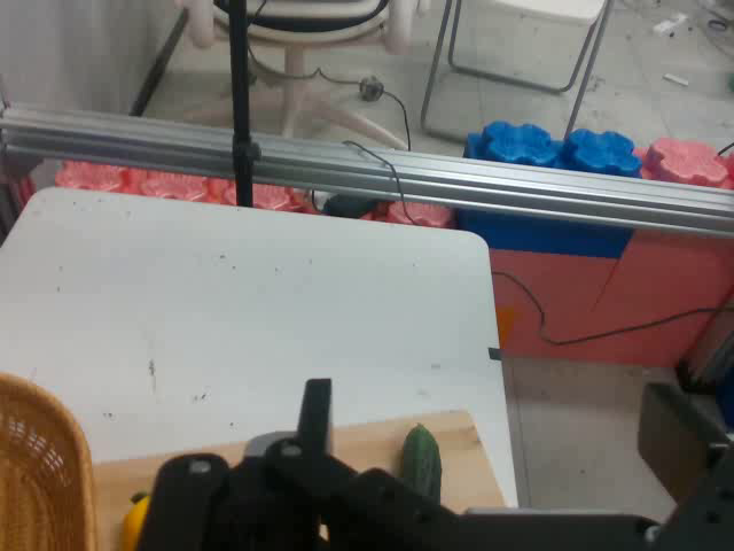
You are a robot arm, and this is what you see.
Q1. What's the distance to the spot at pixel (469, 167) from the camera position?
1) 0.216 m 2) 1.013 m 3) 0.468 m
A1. 2

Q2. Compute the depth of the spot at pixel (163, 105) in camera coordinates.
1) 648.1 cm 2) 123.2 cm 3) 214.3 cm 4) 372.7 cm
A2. 3

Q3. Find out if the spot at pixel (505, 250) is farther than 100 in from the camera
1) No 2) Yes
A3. 1

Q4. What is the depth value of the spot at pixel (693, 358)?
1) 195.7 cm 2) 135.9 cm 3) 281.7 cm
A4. 2

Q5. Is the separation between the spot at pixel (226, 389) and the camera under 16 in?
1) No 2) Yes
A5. 1

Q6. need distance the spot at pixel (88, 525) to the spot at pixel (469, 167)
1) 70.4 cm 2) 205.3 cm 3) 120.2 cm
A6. 1

